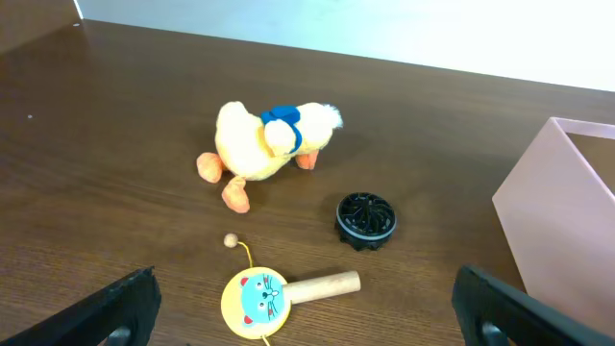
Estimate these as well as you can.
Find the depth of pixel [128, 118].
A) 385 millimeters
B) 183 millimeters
A
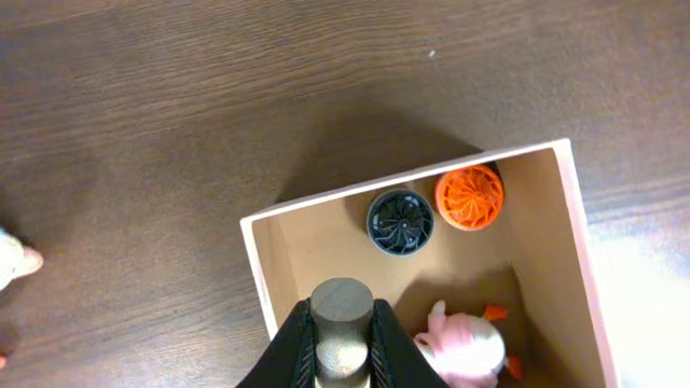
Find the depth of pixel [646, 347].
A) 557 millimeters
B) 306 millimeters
B
